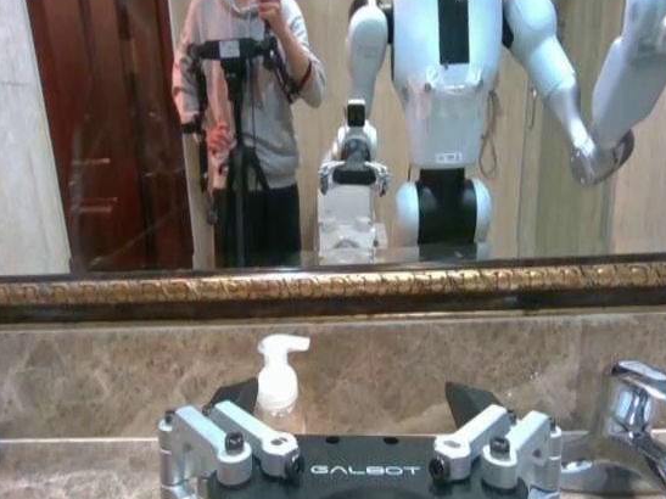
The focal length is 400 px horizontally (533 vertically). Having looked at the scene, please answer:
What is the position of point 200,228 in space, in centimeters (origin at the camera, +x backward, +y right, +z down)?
(-177.9, -59.8, -7.1)

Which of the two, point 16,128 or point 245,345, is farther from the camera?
point 16,128

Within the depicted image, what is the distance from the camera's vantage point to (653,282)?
435 millimetres

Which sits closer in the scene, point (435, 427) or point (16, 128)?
point (435, 427)

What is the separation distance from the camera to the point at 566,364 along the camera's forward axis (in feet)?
1.509

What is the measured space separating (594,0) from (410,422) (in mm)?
2277

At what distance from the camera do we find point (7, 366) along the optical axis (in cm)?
50.5

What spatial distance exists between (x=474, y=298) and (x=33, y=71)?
3.595ft

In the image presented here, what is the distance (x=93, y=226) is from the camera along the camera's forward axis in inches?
65.59

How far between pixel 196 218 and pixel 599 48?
2.051 meters

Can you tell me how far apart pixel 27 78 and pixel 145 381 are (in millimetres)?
799

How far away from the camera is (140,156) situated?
66.86 inches

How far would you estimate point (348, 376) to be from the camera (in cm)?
47.8

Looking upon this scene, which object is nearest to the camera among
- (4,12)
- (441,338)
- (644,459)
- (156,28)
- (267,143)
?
(644,459)

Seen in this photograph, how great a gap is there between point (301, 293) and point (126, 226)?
1522mm

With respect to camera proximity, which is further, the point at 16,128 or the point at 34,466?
the point at 16,128

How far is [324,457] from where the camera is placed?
13.9cm

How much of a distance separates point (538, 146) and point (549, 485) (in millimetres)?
2485

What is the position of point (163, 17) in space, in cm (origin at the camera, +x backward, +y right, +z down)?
(-165.2, -70.4, -72.1)

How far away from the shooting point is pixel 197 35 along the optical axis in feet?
4.563

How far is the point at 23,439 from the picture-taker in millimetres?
520

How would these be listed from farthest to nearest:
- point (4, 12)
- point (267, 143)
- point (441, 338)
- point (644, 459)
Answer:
point (267, 143) > point (4, 12) > point (441, 338) > point (644, 459)

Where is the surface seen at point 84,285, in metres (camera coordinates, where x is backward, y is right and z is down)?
(-0.472, -0.299, 0.033)
